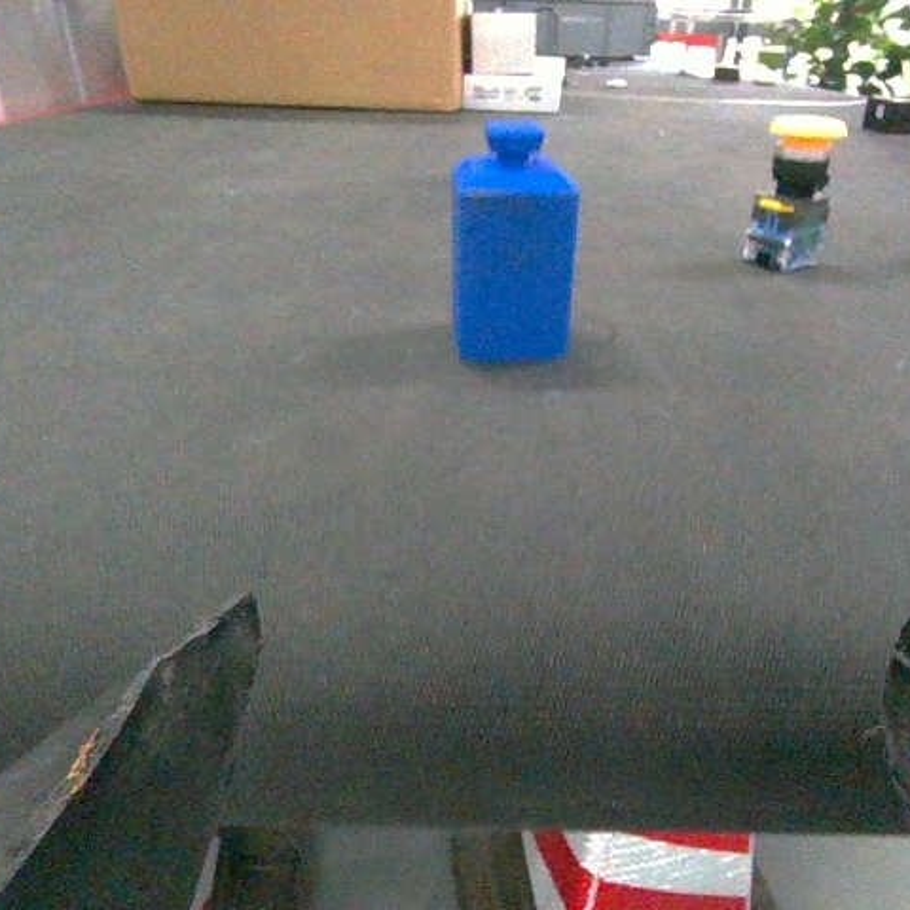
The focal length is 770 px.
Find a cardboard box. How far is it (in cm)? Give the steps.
Location: (535, 93)
Opposite edges: (465, 85), (562, 85)
Size in the image = 562 - 465 = 97 px
True size: about 13.9 cm
Distance from the camera = focal length * true size / size in the image = 770 * 13.9 / 97 = 110.3 cm
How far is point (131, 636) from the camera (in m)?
0.20
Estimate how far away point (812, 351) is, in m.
0.35
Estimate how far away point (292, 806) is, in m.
0.19
